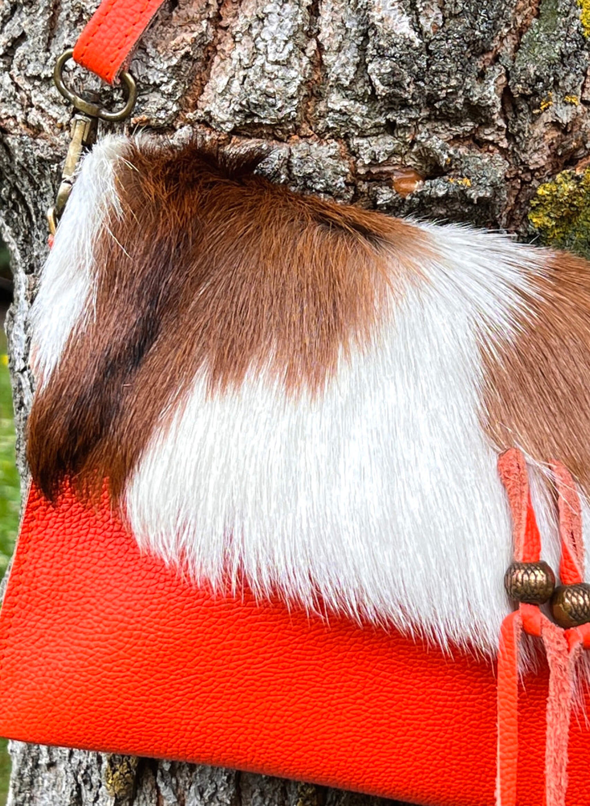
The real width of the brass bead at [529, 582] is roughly 1 cm.
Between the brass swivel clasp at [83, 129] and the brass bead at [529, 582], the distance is 15 cm.
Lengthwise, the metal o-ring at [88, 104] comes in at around 2 cm.
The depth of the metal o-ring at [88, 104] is 28 cm.
